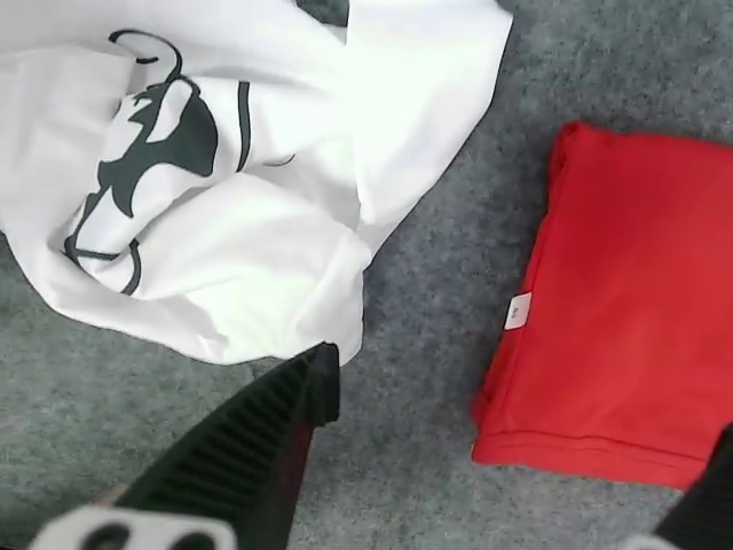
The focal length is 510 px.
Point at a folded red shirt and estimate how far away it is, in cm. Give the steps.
Location: (643, 308)
Edge pixels: (594, 477), (639, 134)
Span in the image = √((639 - 594)² + (477 - 134)²) = 346 px
Actual span ≈ 16.8 cm
Depth = focal length · actual span / span in the image = 510 · 16.8 / 346 = 24.8 cm
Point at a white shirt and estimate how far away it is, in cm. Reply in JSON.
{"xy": [229, 229], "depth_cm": 19.0}
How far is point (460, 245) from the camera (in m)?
0.251
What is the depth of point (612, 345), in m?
0.248
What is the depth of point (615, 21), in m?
0.234
